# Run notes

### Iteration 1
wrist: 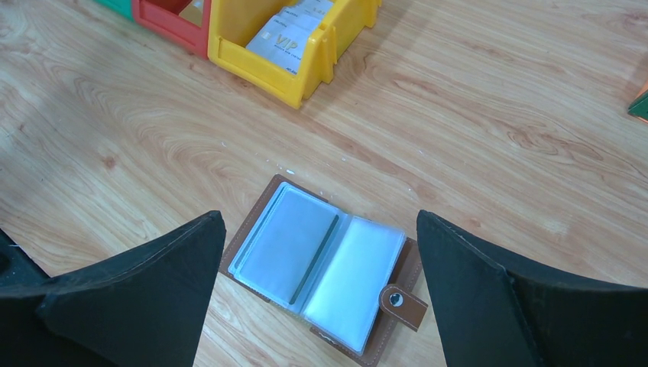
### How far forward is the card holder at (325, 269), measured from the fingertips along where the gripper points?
0.039 metres


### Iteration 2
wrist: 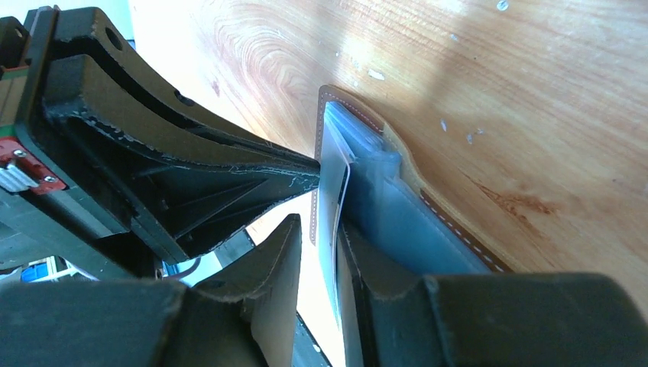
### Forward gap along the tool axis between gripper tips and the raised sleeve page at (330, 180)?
0.017 metres

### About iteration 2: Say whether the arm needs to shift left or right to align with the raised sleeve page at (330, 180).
right

